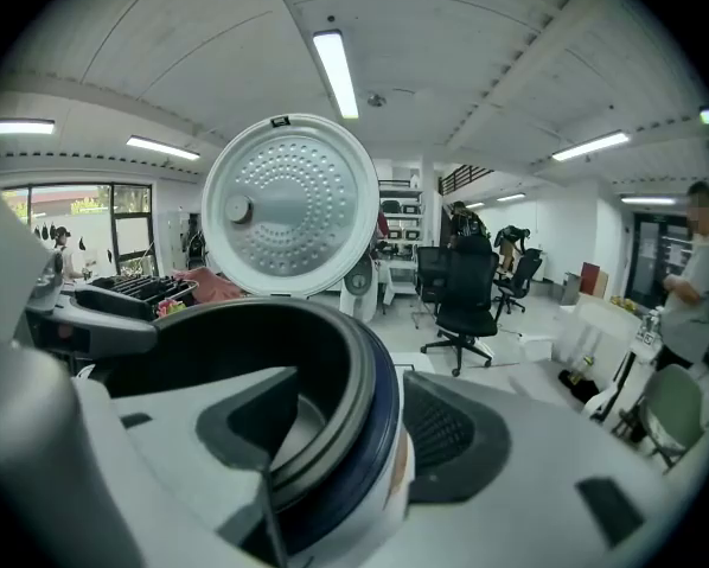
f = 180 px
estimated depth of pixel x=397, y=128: 8 feet
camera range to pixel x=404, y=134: 8 feet
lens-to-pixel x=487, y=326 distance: 4 feet
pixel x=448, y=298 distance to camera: 5 feet
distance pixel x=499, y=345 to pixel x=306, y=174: 8 feet
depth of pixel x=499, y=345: 6 feet
